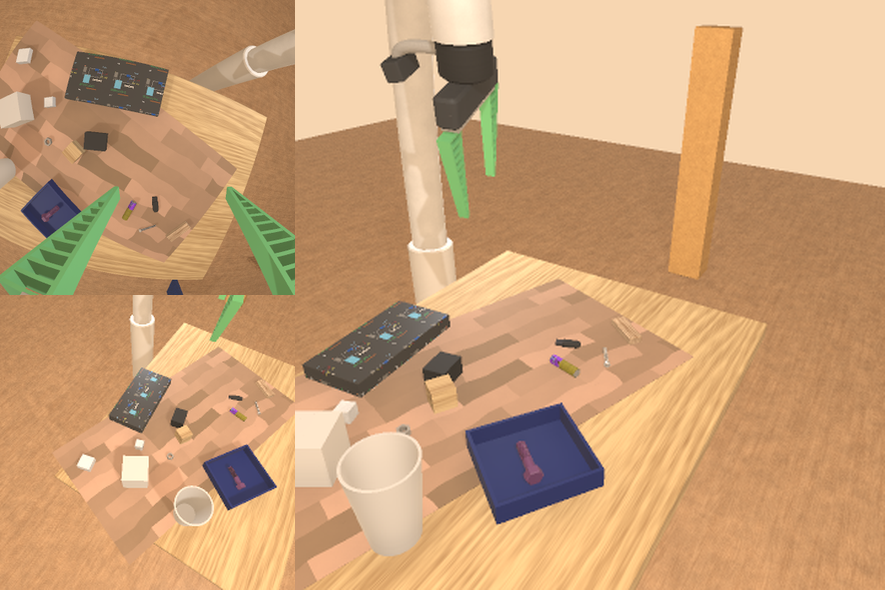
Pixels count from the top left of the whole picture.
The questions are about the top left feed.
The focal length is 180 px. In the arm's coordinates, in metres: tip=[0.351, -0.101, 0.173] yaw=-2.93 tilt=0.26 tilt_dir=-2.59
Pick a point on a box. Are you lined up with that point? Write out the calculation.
Box: at (117, 83)
Where the gripper would land: (146, 151)
Error right in the picture ≈ -0.062 m
Error up in the picture ≈ 0.142 m
Picture right, in the arm's axes = (cos(yaw), sin(yaw)) = (cos(-2.93), sin(-2.93)) = (-0.978, -0.210)
Picture up, in the arm's axes = (-sin(yaw), cos(yaw)) = (0.210, -0.978)
Move = error right × picture right + error up × picture up = -0.062 × (-0.978, -0.210) + 0.142 × (0.210, -0.978) = (0.090, -0.126) m
Goal = tip + move = (0.351, -0.101) + (0.090, -0.126) = (0.441, -0.227) m
Length of the move = √(0.090² + (-0.126)²) = 0.155 m
Lined up (within 0.02 m)? 0.155 ≥ 0.02, so no
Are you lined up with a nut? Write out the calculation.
Nut: at (50, 141)
Where the gripper would land: (146, 151)
Error right in the picture ≈ -0.213 m
Error up in the picture ≈ 0.029 m
Picture right, in the arm's axes = (cos(yaw), sin(yaw)) = (cos(-2.93), sin(-2.93)) = (-0.978, -0.210)
Picture up, in the arm's axes = (-sin(yaw), cos(yaw)) = (0.210, -0.978)
Move = error right × picture right + error up × picture up = -0.213 × (-0.978, -0.210) + 0.029 × (0.210, -0.978) = (0.214, 0.016) m
Goal = tip + move = (0.351, -0.101) + (0.214, 0.016) = (0.565, -0.085) m
Length of the move = √(0.214² + 0.016²) = 0.215 m
Lined up (within 0.02 m)? 0.215 ≥ 0.02, so no
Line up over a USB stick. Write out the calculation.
USB stick: at (155, 204)
Where the gripper would land: (146, 151)
Error right in the picture ≈ 0.017 m
Error up in the picture ≈ -0.121 m
Picture right, in the arm's axes = (cos(yaw), sin(yaw)) = (cos(-2.93), sin(-2.93)) = (-0.978, -0.210)
Picture up, in the arm's axes = (-sin(yaw), cos(yaw)) = (0.210, -0.978)
Move = error right × picture right + error up × picture up = 0.017 × (-0.978, -0.210) + (-0.121) × (0.210, -0.978) = (-0.042, 0.115) m
Goal = tip + move = (0.351, -0.101) + (-0.042, 0.115) = (0.309, 0.014) m
Length of the move = √((-0.042)² + 0.115²) = 0.122 m
Already lined up (within 0.02 m)? 0.122 ≥ 0.02, so no
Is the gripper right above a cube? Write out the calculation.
Cube: at (73, 151)
Where the gripper would land: (146, 151)
Error right in the picture ≈ -0.151 m
Error up in the picture ≈ 0.010 m
Picture right, in the arm's axes = (cos(yaw), sin(yaw)) = (cos(-2.93), sin(-2.93)) = (-0.978, -0.210)
Picture up, in the arm's axes = (-sin(yaw), cos(yaw)) = (0.210, -0.978)
Move = error right × picture right + error up × picture up = -0.151 × (-0.978, -0.210) + 0.010 × (0.210, -0.978) = (0.150, 0.022) m
Goal = tip + move = (0.351, -0.101) + (0.150, 0.022) = (0.501, -0.079) m
Length of the move = √(0.150² + 0.022²) = 0.152 m
Lined up (within 0.02 m)? 0.152 ≥ 0.02, so no
